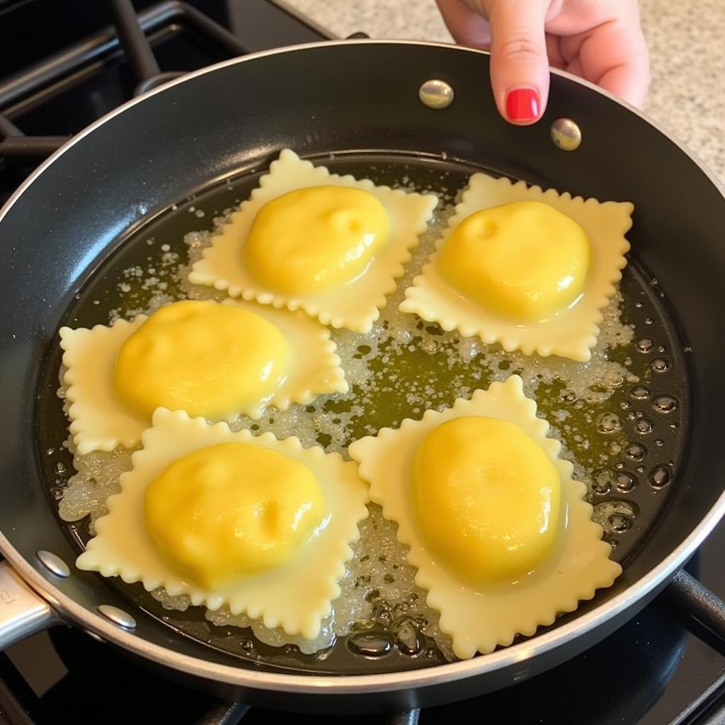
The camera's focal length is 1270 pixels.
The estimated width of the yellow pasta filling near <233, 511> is 5.3 centimetres.
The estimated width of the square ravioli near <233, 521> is 7.5 centimetres.
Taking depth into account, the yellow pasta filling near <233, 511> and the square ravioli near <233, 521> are 0.3 centimetres apart.
